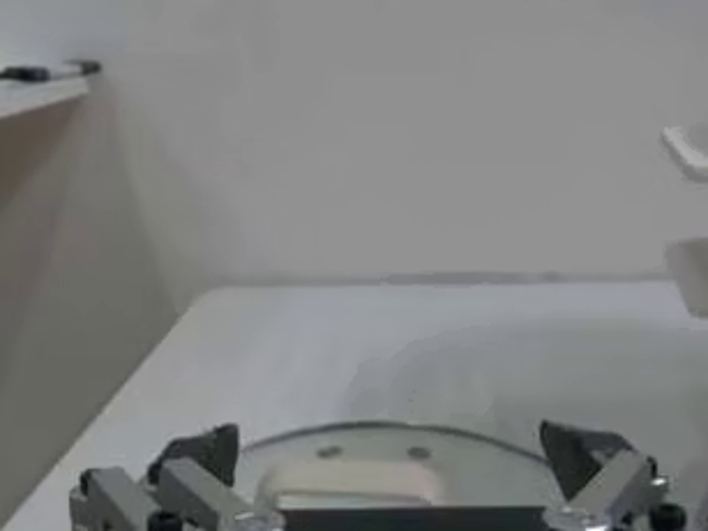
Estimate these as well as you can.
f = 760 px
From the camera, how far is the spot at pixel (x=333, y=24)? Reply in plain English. It's 65.8 cm away.
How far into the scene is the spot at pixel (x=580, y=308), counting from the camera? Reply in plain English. Depth: 63.7 cm.
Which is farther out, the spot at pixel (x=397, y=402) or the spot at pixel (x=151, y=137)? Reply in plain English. The spot at pixel (x=151, y=137) is the farther one.
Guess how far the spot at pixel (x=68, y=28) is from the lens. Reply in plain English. About 69.9 cm from the camera.
